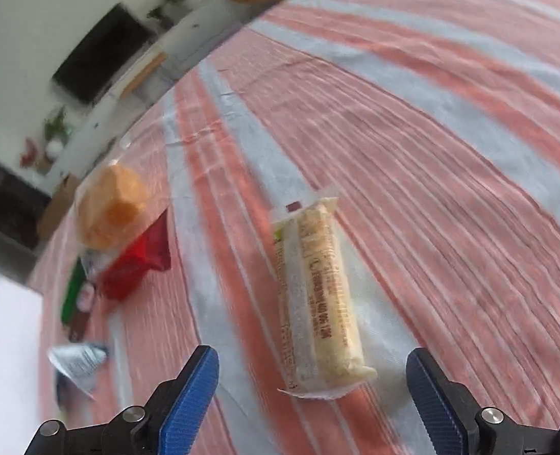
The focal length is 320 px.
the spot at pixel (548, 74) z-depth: 13.6cm
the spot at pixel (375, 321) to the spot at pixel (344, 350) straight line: 2.6cm
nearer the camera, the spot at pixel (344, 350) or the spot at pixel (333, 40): The spot at pixel (344, 350)
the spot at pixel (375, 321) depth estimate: 13.3cm
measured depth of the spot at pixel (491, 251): 11.7cm
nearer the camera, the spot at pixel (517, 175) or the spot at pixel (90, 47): The spot at pixel (517, 175)
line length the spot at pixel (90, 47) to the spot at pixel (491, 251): 302.0cm
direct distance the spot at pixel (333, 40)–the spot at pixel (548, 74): 21.4cm
